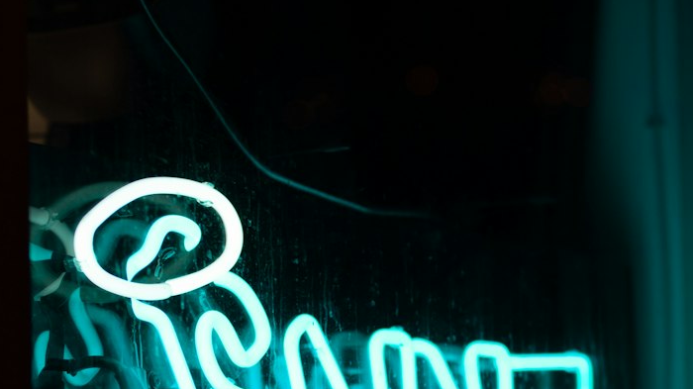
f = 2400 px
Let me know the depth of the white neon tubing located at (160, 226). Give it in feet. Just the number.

5.4

